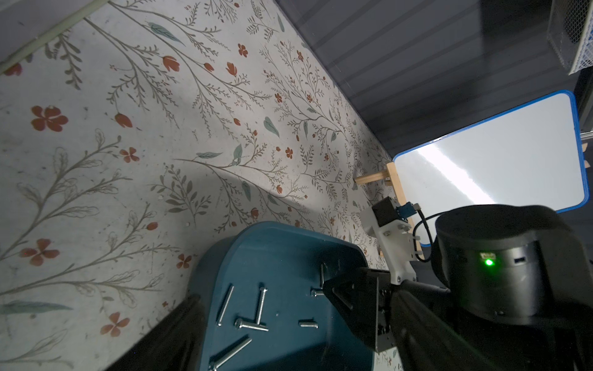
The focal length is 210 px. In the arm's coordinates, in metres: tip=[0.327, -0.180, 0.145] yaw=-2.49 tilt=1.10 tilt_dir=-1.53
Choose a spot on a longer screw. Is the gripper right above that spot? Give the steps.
Longer screw: at (262, 289)
Spot straight below the gripper: (182, 287)
Error right in the picture ~ 0.082 m
Error up in the picture ~ -0.006 m
Picture right, in the arm's axes = (cos(yaw), sin(yaw)) = (cos(-2.49), sin(-2.49)) = (-0.795, -0.606)
Picture up, in the arm's axes = (-sin(yaw), cos(yaw)) = (0.606, -0.795)
Move = error right * picture right + error up * picture up = 0.082 * (-0.795, -0.606) + (-0.006) * (0.606, -0.795) = (-0.069, -0.045) m
Goal = tip + move = (0.327, -0.180) + (-0.069, -0.045) = (0.258, -0.225) m
Length of the move = sqrt((-0.069)**2 + (-0.045)**2) = 0.082 m
Lined up (within 0.02 m)? 0.082 >= 0.02, so no
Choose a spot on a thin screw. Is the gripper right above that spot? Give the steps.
Thin screw: at (229, 292)
Spot straight below the gripper: (182, 287)
Error right in the picture ~ 0.042 m
Error up in the picture ~ -0.007 m
Picture right, in the arm's axes = (cos(yaw), sin(yaw)) = (cos(-2.49), sin(-2.49)) = (-0.795, -0.606)
Picture up, in the arm's axes = (-sin(yaw), cos(yaw)) = (0.606, -0.795)
Move = error right * picture right + error up * picture up = 0.042 * (-0.795, -0.606) + (-0.007) * (0.606, -0.795) = (-0.038, -0.020) m
Goal = tip + move = (0.327, -0.180) + (-0.038, -0.020) = (0.289, -0.200) m
Length of the move = sqrt((-0.038)**2 + (-0.020)**2) = 0.043 m
Lined up (within 0.02 m)? 0.043 >= 0.02, so no
